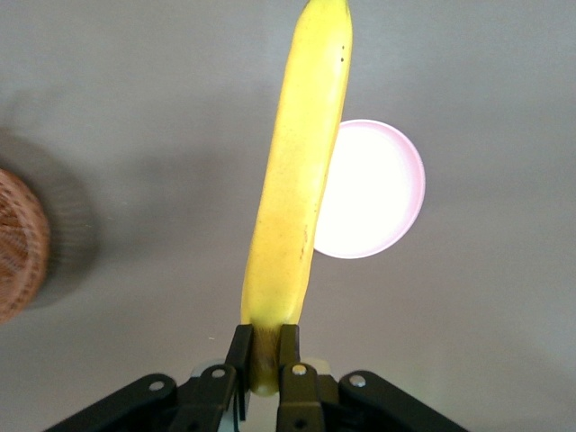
Out of the banana near column 297, row 180 and the pink plate near column 382, row 193, which one is the farther away?
The pink plate
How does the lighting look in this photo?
The light is uneven, with soft shadows and a very bright, washed-out patch.
the depth at the point at column 225, row 113?
44.7 centimetres
How far is the point at column 159, row 123 from where the picture was taken?
44.0 centimetres
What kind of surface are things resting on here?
They are on a plain, smooth grey surface.
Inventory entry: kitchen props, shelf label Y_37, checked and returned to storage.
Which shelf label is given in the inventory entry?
Y_37
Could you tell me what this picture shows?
A black gripper holds a yellow banana by one end above a grey surface, with a round pink-rimmed plate and part of a brown woven basket nearby.
Compared with the point at column 131, row 263, is the point at column 184, row 33 closer to the camera? Answer yes or no.
Yes
